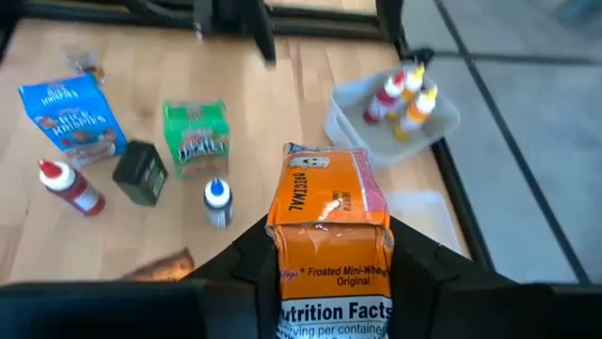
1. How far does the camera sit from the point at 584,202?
170.3 centimetres
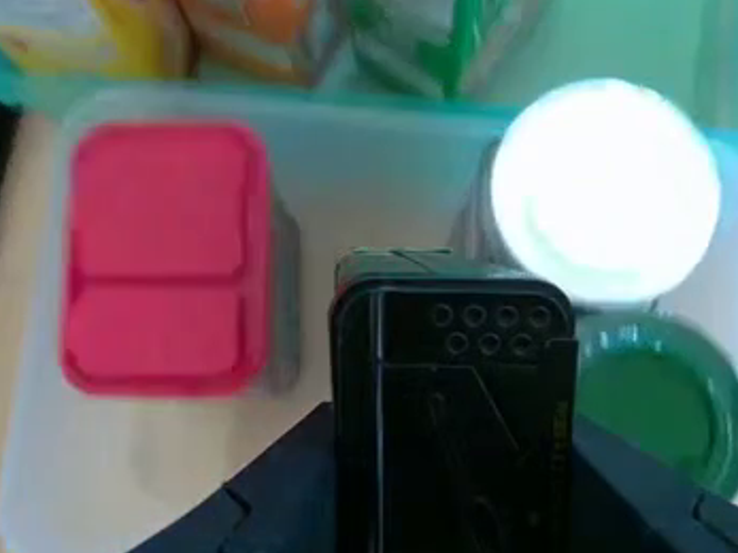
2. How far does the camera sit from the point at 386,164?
24.9 centimetres
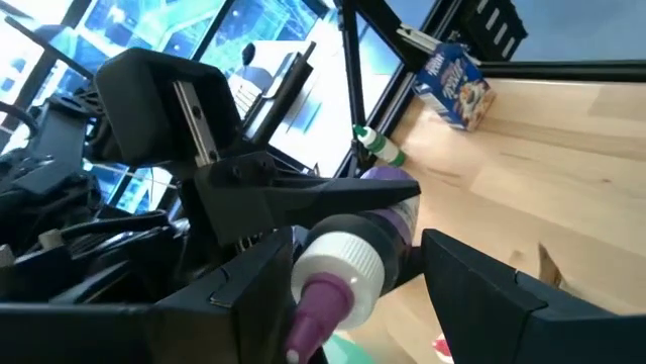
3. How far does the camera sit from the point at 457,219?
46.5 centimetres
